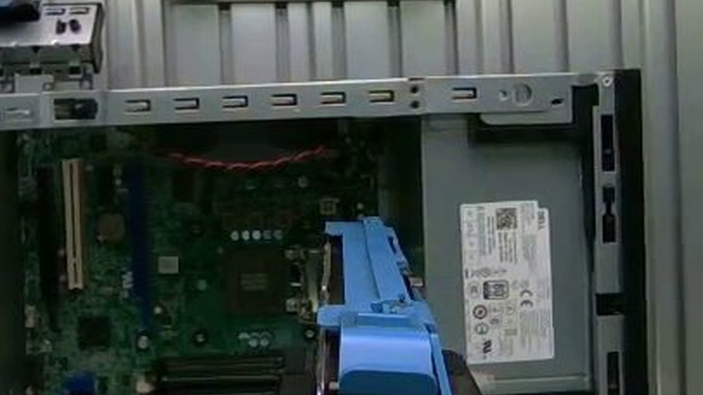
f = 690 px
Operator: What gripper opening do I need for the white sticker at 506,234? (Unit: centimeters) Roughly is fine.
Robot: 4
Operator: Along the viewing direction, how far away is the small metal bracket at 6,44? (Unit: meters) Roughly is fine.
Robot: 0.34
